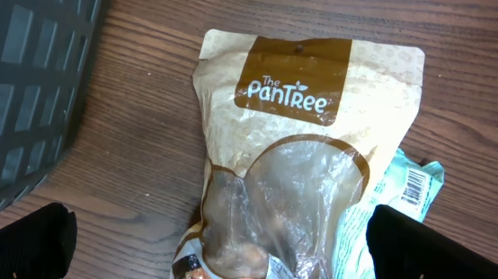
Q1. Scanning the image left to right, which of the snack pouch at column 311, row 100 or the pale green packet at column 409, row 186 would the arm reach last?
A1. the pale green packet

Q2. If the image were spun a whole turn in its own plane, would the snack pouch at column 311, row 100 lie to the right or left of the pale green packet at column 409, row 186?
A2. left

